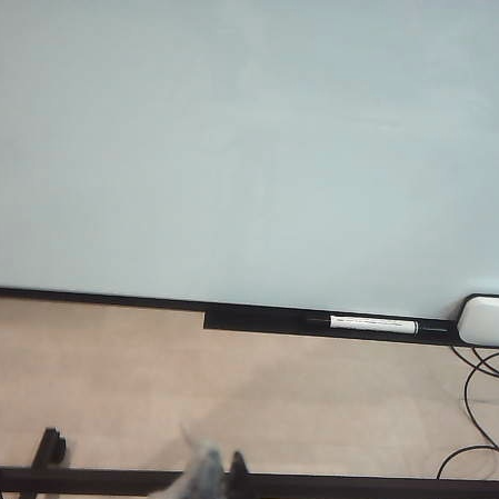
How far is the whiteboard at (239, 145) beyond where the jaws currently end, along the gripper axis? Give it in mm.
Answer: 421 mm.
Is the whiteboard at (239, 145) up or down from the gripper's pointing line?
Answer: Down.
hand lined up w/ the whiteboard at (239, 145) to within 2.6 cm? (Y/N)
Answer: N
